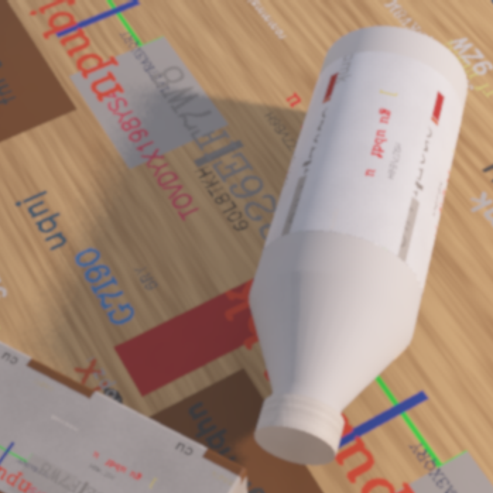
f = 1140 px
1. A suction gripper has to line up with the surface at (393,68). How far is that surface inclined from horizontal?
2 degrees.
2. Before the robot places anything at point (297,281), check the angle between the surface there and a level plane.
37 degrees.
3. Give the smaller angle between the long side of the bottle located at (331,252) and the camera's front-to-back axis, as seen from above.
16 degrees.
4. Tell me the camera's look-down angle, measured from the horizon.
56 degrees.
